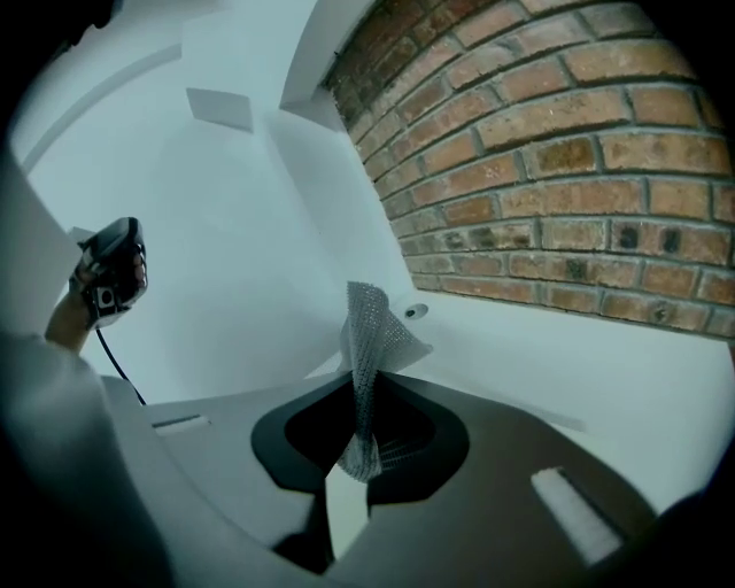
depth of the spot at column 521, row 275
26.6 centimeters from the camera.
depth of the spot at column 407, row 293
55.7 centimeters from the camera.
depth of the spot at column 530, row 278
25.6 centimeters from the camera.
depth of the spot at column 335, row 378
8.8 centimeters from the camera.
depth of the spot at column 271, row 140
31.9 centimeters from the camera.
